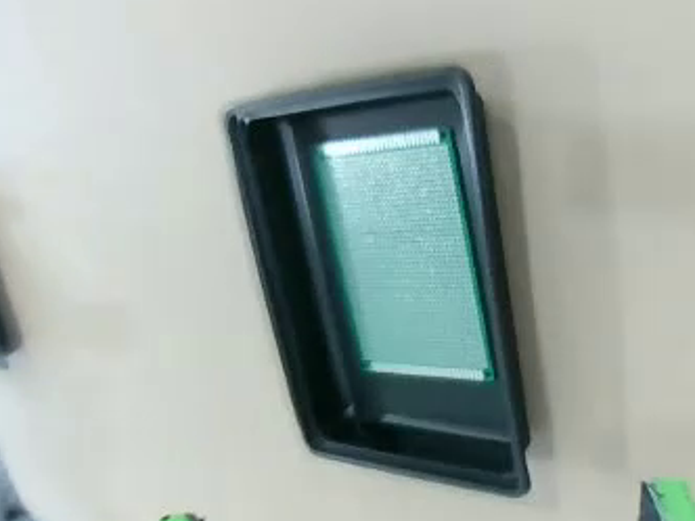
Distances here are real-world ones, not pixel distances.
**What is the distance between pixel (x=310, y=199) and pixel (x=93, y=218), measured point to point? A rough figure will do.**
0.22 m

**Is pixel (x=93, y=218) set back farther from the camera than pixel (x=417, y=268)?**
Yep

**If I'm looking through this camera, how far away is pixel (x=59, y=448)? A rough figure will do.**
0.72 m

**How far away does pixel (x=243, y=442) sit from the point where this was shot? A rough figure will do.**
0.50 m

**I'm wondering how far pixel (x=241, y=461) is from pixel (x=59, y=448). A rough figure will do.**
0.31 m

**Depth-wise, pixel (x=310, y=199) or pixel (x=5, y=157): which comes first?**
Pixel (x=310, y=199)

